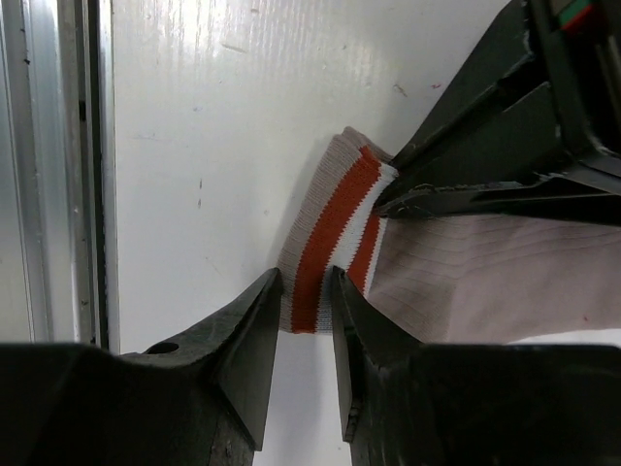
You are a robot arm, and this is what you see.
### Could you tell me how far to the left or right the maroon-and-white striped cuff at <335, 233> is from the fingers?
Estimate: 0.5in right.

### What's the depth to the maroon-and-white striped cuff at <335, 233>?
Around 5.9in.

